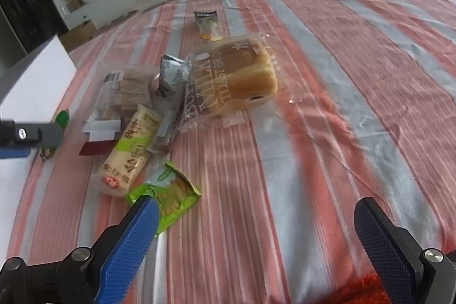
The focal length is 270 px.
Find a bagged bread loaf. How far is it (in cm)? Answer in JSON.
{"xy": [231, 71], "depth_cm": 23.7}
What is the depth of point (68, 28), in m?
2.523
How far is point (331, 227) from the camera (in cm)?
16.4
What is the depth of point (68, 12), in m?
2.461
